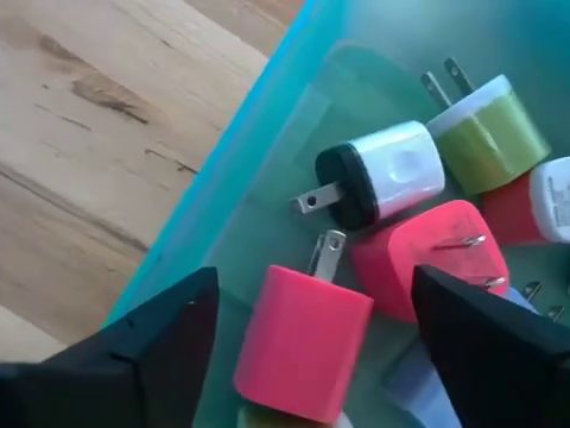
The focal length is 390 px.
1. Panning which way, right or left, would carry the green charger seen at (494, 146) out of view before it ever reaches the centre?
A) right
B) left
B
2. If you scanned the image starting at its left edge, which would you reach last, the green charger or the red adapter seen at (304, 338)?
A) the red adapter
B) the green charger
B
